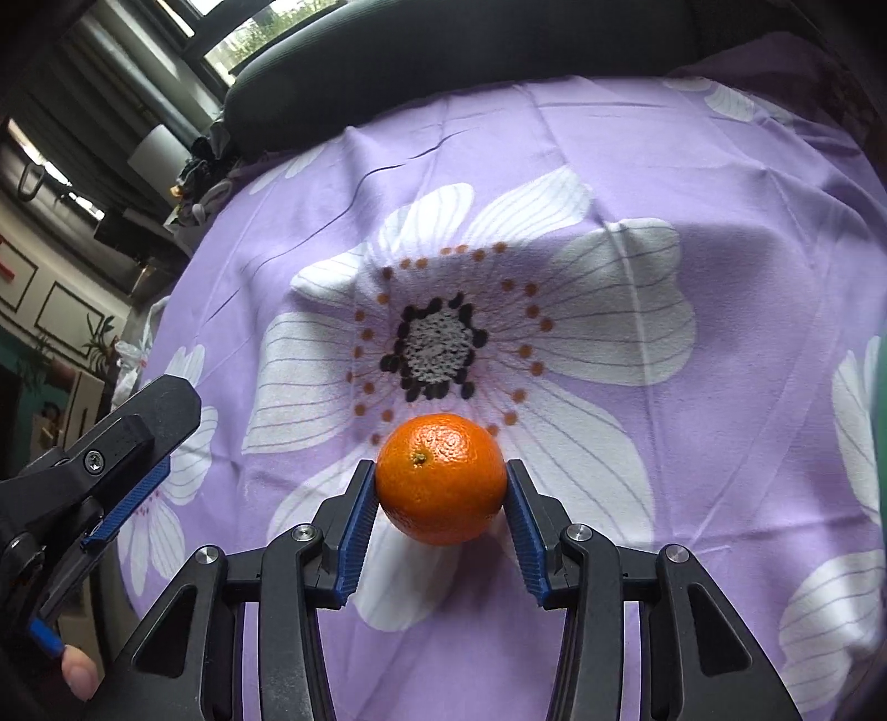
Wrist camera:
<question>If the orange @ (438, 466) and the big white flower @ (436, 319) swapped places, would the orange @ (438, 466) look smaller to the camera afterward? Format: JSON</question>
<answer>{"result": "yes"}</answer>
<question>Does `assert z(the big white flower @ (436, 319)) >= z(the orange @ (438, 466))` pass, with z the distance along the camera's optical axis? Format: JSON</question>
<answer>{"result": "yes"}</answer>
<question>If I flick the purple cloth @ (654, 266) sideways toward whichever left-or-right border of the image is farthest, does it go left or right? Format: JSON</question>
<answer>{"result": "left"}</answer>
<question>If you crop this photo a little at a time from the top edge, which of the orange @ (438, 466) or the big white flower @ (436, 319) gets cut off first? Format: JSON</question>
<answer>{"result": "the big white flower"}</answer>
